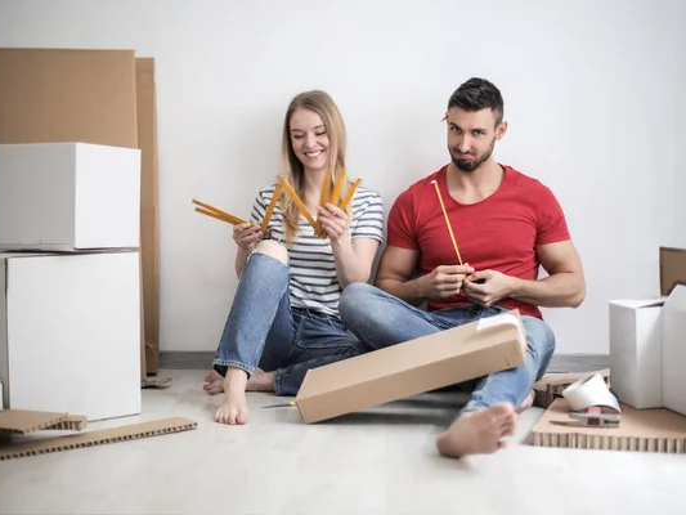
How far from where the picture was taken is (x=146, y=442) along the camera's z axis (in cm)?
195

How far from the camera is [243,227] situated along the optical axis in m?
2.40

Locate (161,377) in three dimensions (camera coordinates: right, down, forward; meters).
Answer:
(-0.56, 0.37, 2.72)

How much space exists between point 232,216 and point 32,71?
804 mm

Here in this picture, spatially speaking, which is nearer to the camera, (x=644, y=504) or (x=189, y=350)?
(x=644, y=504)

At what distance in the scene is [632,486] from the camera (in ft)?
5.30

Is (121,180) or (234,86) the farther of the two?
(234,86)

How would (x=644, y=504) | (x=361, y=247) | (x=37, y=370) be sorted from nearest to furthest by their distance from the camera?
(x=644, y=504)
(x=37, y=370)
(x=361, y=247)

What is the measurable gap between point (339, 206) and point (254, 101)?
53 cm

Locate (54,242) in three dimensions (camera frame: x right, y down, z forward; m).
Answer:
(-0.68, -0.03, 2.09)

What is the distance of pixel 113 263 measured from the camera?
2143 mm

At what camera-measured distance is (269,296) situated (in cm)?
223

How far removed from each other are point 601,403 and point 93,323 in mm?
1196

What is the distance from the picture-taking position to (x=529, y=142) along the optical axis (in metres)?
2.69

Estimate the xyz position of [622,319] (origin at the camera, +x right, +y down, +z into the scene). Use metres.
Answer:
(0.69, 0.15, 2.16)

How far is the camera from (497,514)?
146 centimetres

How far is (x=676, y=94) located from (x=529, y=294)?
2.75 feet

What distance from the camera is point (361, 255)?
2517mm

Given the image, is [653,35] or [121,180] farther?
[653,35]

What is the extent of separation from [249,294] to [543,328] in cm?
76

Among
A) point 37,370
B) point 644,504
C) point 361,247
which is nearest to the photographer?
point 644,504

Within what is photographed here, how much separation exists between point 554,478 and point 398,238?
3.53ft

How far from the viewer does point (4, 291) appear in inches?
79.2
